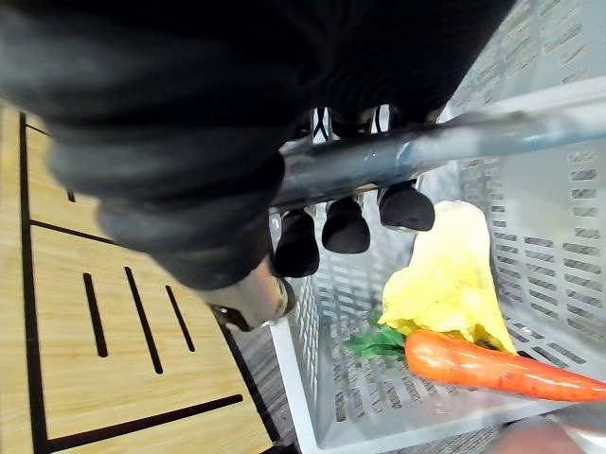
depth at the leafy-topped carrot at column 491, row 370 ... 0.266m
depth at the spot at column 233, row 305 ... 0.080m
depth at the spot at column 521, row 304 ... 0.288m
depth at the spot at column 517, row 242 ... 0.287m
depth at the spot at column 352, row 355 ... 0.284m
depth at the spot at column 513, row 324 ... 0.336m
